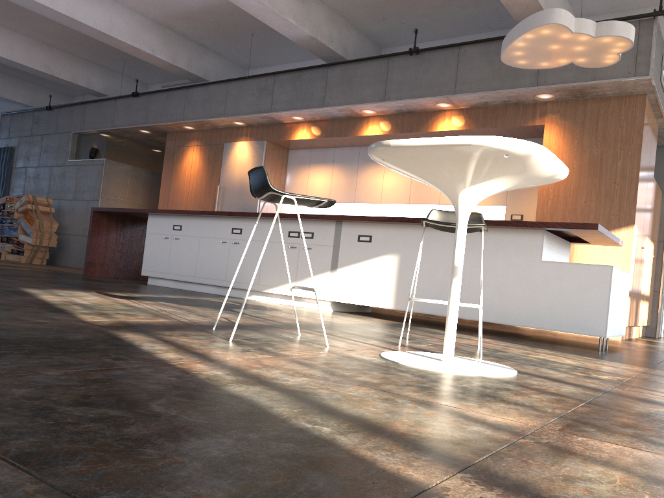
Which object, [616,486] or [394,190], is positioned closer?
[616,486]

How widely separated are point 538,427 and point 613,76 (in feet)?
18.2

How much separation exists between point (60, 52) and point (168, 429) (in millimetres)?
11491

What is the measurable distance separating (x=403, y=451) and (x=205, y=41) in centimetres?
952

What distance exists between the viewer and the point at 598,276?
173 inches

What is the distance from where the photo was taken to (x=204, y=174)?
33.1ft

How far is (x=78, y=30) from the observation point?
820 centimetres

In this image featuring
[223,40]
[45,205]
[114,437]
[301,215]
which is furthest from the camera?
[45,205]

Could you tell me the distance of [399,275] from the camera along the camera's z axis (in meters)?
5.36

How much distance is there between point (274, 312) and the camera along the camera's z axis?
15.8 ft

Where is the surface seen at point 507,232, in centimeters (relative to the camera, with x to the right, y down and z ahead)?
(127, -24, 483)

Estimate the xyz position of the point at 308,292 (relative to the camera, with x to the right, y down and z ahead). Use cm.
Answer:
(-49, 32, 593)

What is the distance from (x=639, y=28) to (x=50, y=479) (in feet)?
21.9

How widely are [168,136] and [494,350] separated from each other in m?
8.90

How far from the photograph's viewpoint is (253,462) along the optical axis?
0.99 meters

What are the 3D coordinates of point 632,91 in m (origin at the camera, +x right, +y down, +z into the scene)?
(3.00, -1.86, 6.25)

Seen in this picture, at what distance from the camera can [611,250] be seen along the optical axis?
20.8ft

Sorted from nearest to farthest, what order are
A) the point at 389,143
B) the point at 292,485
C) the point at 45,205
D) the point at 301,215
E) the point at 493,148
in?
the point at 292,485 < the point at 493,148 < the point at 389,143 < the point at 301,215 < the point at 45,205

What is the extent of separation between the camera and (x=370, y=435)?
1249 millimetres

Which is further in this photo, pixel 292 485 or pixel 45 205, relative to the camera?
pixel 45 205

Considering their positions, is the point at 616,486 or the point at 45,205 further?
the point at 45,205

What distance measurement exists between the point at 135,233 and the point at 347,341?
21.0ft

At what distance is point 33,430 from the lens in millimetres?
1032
